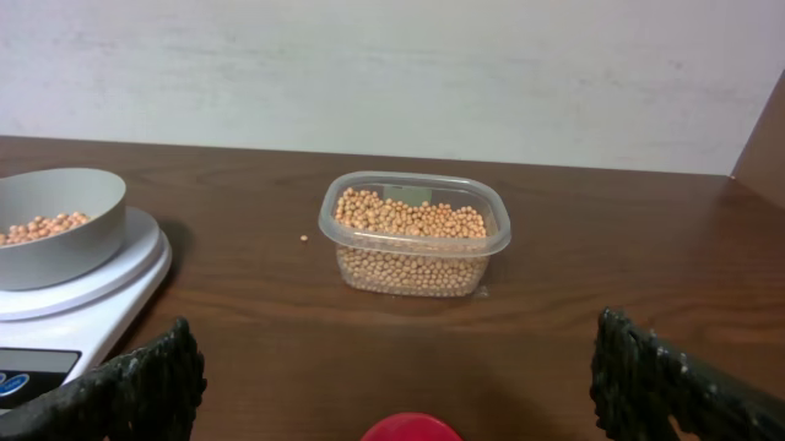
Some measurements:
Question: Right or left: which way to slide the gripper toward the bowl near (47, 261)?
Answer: Looks like left.

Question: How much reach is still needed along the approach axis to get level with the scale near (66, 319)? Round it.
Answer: It's 6 in.

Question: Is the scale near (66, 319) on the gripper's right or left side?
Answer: Pretty sure it's left.

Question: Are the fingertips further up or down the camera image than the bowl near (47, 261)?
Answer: The fingertips are further down in the camera image.

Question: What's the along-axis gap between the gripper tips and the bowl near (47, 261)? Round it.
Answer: Roughly 6 in.

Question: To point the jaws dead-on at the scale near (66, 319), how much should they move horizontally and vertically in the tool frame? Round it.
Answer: Go 9 in left and 4 in down.

